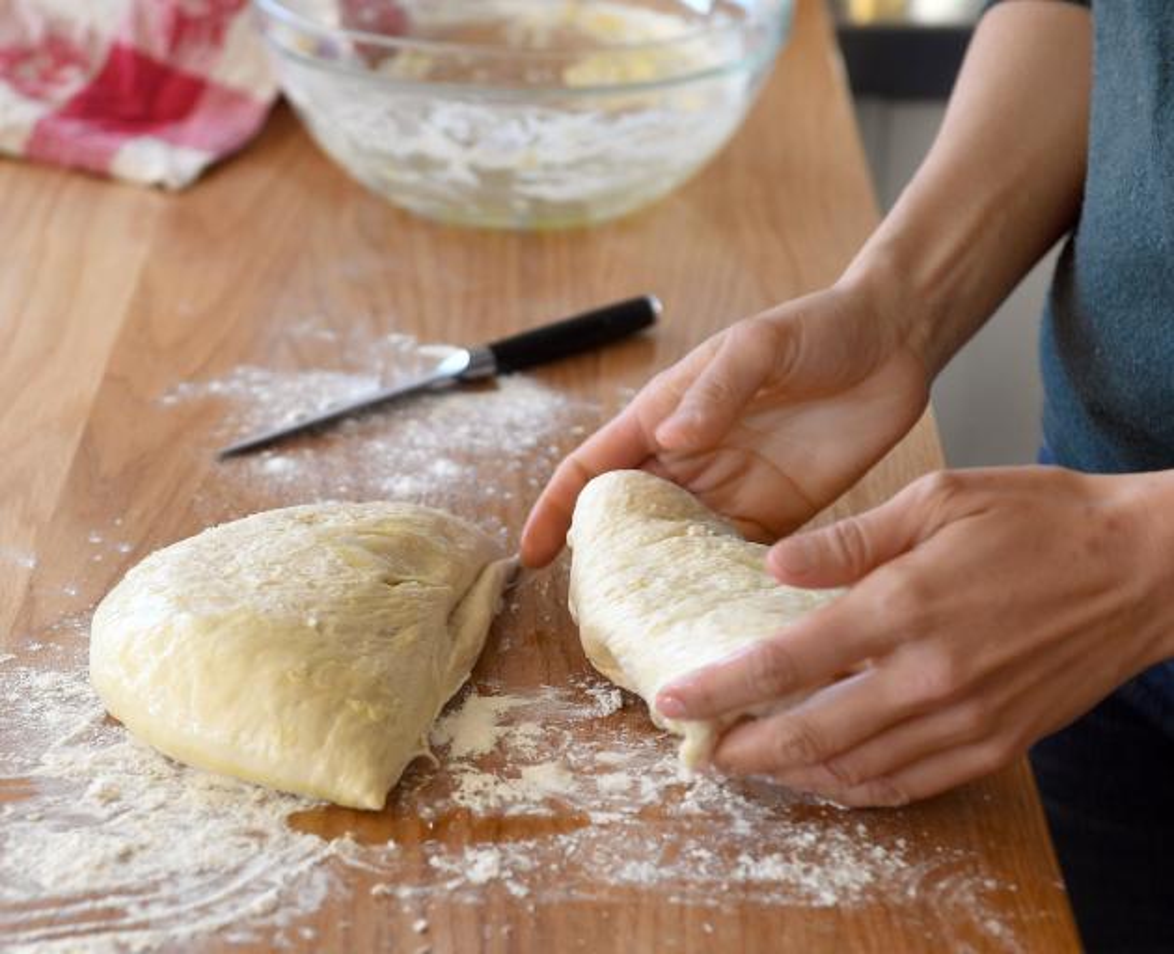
[request] Find the depth of the shaped pizza dough near x=299, y=641. Tell me briefly.
[reply] Close to 858 millimeters.
[request] Find the depth of the black knife handle. Tell me briefly.
[reply] Close to 1104 millimeters.
[request] Find the depth of the knife. Tell me briefly.
[reply] Close to 1079 millimeters.
[request] What's the minimum gripper opening that fits around the shaped pizza dough near x=299, y=641? Tell me briefly.
[reply] About 149 millimeters, judging by the image.
[request] Length of the knife (longest side)? Tell me briefly.
[reply] I make the knife about 216 millimeters.
[request] What's the as-the-crow-flies distance from the shaped pizza dough near x=299, y=641 to the knife near x=485, y=362? Tell me briefly.
[reply] About 254 millimeters, straight-line.
